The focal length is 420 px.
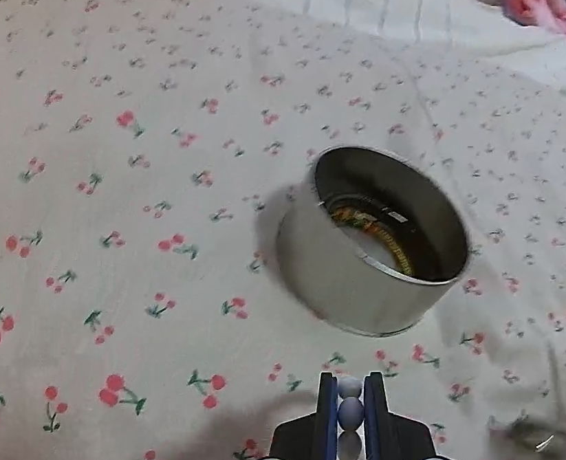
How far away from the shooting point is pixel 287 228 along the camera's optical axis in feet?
0.731

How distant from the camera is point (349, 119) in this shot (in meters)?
0.334

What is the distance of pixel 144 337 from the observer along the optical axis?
167 mm

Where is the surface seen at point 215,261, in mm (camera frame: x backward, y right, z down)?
(-208, -33, 15)

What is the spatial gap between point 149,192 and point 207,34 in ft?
0.636

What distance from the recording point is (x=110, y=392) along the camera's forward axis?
147 mm

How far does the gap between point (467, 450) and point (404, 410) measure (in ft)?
0.136

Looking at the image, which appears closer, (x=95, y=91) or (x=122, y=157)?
(x=122, y=157)

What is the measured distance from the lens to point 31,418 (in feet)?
0.431

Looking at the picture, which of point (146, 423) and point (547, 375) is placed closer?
point (146, 423)

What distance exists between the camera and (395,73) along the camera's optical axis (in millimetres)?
389

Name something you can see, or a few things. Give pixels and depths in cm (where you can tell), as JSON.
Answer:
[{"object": "white bead bracelet", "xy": [350, 415]}, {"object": "round metal tin", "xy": [371, 243]}, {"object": "cherry-print sheet", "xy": [2, 216], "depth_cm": 17.3}]

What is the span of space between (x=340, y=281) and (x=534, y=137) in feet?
1.284

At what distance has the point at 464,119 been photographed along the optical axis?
395mm

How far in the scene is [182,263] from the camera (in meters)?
0.199

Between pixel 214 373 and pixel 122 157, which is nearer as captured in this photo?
pixel 214 373

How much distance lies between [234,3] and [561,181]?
40.8 cm

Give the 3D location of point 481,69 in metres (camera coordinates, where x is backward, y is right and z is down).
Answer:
(-0.506, 0.262, -0.229)
